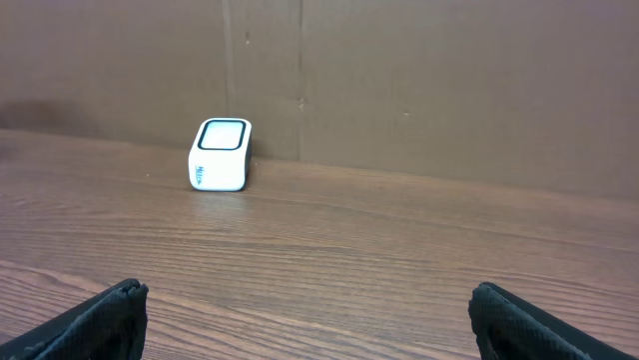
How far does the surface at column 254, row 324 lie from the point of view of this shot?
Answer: 0.30 m
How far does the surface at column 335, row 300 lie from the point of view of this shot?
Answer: 0.33 m
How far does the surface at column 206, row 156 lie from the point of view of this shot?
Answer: 0.51 m
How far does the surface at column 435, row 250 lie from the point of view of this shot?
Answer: 0.41 m
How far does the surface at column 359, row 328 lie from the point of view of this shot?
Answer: 0.30 m
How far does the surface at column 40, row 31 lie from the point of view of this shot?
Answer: 0.67 m
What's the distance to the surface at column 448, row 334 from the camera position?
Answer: 0.30 m
